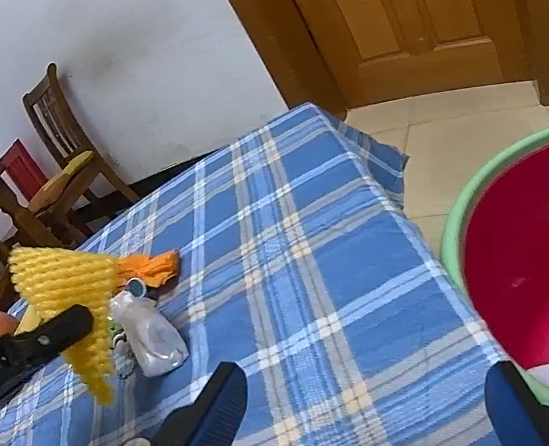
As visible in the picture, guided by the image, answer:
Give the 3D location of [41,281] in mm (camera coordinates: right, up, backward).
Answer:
(-141, -30, -213)

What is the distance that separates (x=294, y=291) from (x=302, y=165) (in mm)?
145

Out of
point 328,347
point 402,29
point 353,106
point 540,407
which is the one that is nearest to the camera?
point 540,407

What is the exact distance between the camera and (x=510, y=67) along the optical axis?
1225 millimetres

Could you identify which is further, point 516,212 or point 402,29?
point 402,29

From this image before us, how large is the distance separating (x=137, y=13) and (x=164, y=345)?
59.87 inches

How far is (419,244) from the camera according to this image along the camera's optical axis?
0.21 metres

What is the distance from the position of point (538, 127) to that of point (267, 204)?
3.579 feet

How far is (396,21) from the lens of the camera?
1.32m

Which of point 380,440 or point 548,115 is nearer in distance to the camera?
point 380,440

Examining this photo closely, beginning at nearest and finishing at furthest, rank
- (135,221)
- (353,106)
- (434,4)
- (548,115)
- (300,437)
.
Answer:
(300,437) < (135,221) < (548,115) < (434,4) < (353,106)

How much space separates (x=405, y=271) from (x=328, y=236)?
0.219 ft

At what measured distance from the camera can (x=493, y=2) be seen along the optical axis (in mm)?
1097

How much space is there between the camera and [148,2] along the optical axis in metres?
1.33

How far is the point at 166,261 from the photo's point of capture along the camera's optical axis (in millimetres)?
318

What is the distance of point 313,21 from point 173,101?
654 mm

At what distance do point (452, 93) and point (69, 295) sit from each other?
1.50 m

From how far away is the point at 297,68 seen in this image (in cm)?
140.1

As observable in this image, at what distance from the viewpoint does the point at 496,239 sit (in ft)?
0.88

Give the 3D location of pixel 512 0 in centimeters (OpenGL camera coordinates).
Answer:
(75.1, 79.4, -105.5)

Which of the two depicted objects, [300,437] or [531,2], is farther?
[531,2]

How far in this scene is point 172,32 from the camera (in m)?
1.40

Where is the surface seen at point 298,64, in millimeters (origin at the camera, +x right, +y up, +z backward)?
(66, 581, -1412)
